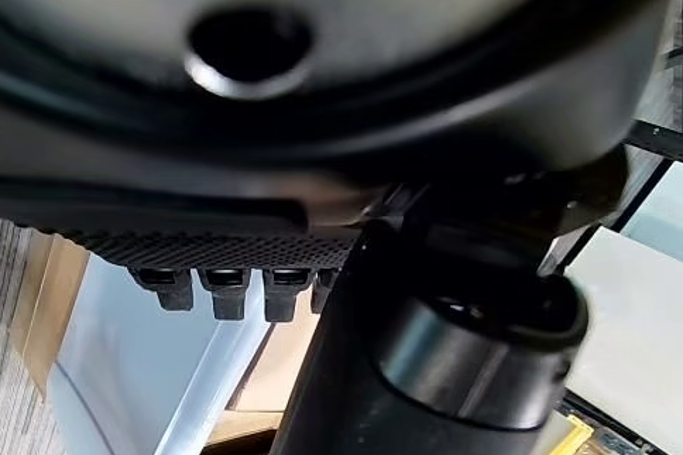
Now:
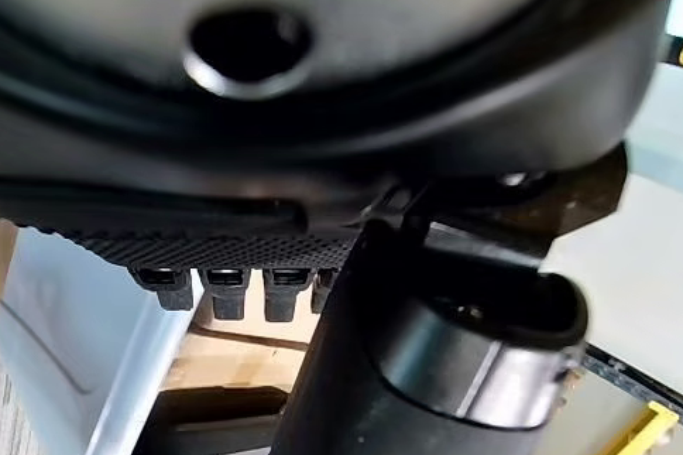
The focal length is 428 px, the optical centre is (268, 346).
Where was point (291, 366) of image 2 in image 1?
hidden
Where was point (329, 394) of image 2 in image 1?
on the gripper
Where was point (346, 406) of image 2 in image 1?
on the gripper
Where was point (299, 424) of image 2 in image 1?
on the gripper
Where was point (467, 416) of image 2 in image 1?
on the gripper
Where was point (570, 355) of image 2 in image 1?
on the gripper
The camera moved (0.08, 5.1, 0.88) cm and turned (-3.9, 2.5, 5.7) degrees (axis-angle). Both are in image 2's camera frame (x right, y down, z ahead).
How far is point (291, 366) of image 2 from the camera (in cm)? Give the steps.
In image 1: hidden, so can't triangulate
Depth by eye ≈ 54.3 cm
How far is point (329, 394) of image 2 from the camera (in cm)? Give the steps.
In image 1: it moves with the camera, so can't triangulate
Depth by eye ≈ 6.2 cm
